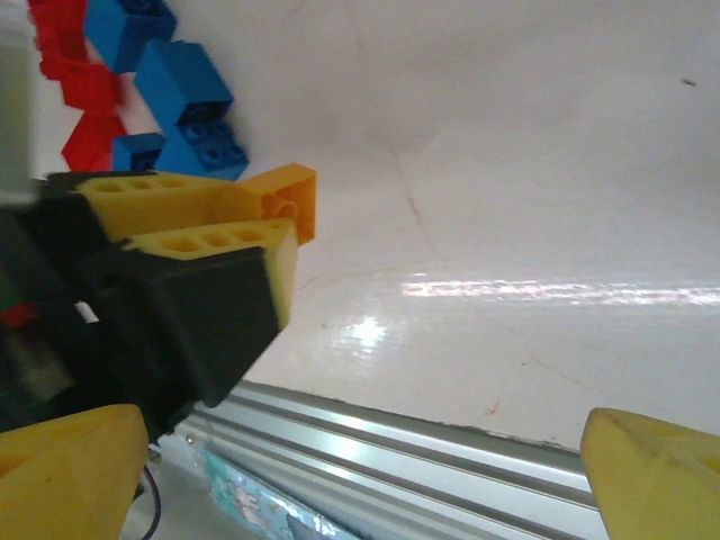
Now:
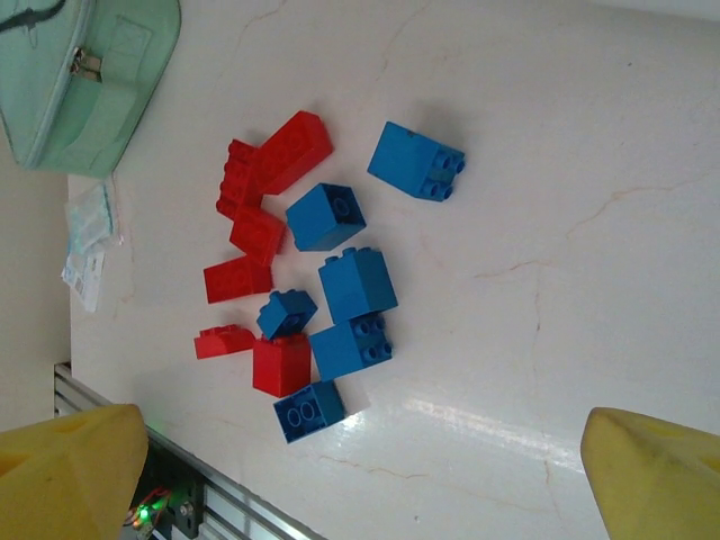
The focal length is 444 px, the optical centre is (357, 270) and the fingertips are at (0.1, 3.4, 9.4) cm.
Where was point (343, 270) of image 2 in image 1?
[150, 67]
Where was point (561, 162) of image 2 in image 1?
out of view
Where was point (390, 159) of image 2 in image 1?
out of view
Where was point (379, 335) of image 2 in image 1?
[223, 138]
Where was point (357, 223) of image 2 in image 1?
[161, 16]
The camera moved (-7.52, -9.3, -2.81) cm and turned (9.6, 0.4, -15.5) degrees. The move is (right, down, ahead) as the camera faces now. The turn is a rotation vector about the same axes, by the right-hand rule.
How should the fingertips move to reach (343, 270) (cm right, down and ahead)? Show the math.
Match in image 1: (150, 67)
Lens distortion: small
With the camera's turn undone = (150, 67) rotated by (-9.6, -0.4, 15.5) degrees = (209, 106)
Parallax in y = 106 - 270 = -164 px
Pixels from centre = 106 - 270 = -164 px
Depth = (focal length * move down - pixels from centre * move ahead) / parallax = (444 * (-9.3) - (-164) * (-2.81)) / (-164) = (-4129.2 - 460.84) / (-164) = -4590.04 / (-164) = 28.0 cm
Right of the camera = (x - centre x) * depth / focal length = (343 - 357) * 28.0 / 444 = -0.9 cm
Down from the camera = (y - centre y) * depth / focal length = (270 - 270) * 28.0 / 444 = 0.0 cm
From the fingertips = (right, down, depth) - fingertips = (-0.9, 0.0, 28.0) - (0.1, 3.4, 9.4) = (-1.0, -3.4, 18.6) cm
Between the fingers? no
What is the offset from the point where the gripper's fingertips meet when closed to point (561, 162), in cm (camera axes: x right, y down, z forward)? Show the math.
Match in image 1: out of view, so can't triangulate
Depth by eye: about 22.3 cm
Right of the camera: about 10.4 cm
Down from the camera: about -5.5 cm
From the fingertips = (right, down, depth) - fingertips = (10.4, -5.5, 22.3) - (0.1, 3.4, 9.4) = (10.3, -8.9, 12.9) cm
Between the fingers? no
